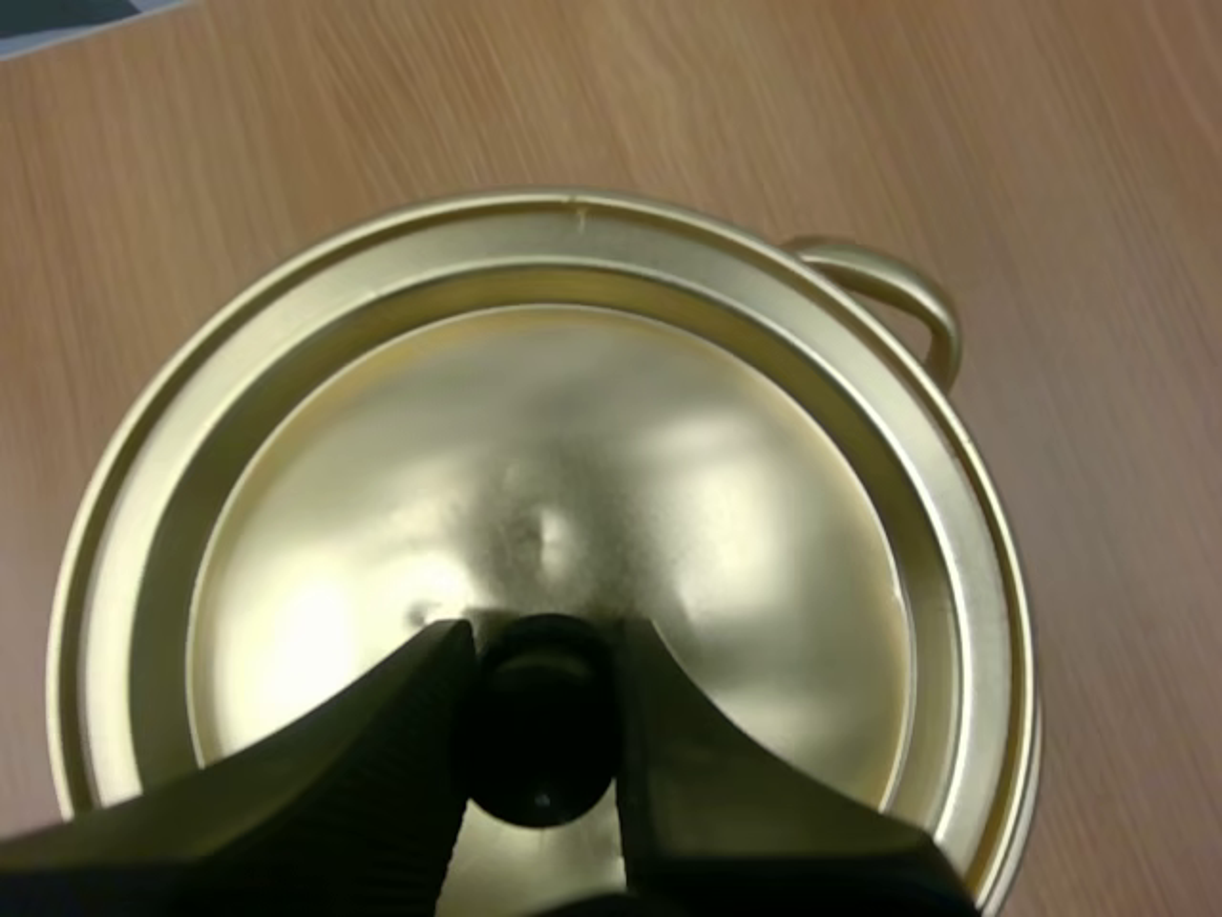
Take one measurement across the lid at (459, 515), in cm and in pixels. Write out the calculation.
Physical size ≈ 17.1 cm
Endpoints: (95, 479), (1016, 571)
Size in pixels = √((1016 − 95)² + (571 − 479)²) = 926 px
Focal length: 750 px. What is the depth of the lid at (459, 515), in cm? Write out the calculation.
Distance from the camera = focal length × physical size / size in pixels = 750 × 17.1 / 926 = 13.8 cm
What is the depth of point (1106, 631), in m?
0.233
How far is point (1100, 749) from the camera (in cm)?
22.9
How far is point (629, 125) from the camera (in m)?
0.261
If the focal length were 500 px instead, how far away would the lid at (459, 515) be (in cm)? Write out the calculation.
Distance from the camera = focal length × physical size / size in pixels = 500 × 17.1 / 926 = 9.2 cm
